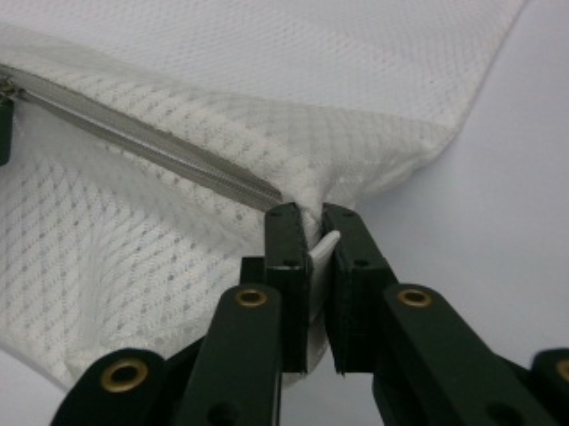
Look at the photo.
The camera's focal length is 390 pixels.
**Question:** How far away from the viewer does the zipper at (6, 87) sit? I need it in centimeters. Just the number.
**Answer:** 13.5

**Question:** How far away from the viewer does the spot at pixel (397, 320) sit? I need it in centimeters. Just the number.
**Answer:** 6.4

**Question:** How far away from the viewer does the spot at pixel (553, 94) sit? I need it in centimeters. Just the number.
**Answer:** 25.8

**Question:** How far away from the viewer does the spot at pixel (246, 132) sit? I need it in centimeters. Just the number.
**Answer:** 11.9

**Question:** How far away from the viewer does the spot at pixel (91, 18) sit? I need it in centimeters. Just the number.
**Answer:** 27.5

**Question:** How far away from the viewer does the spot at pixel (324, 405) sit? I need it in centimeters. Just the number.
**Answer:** 14.1

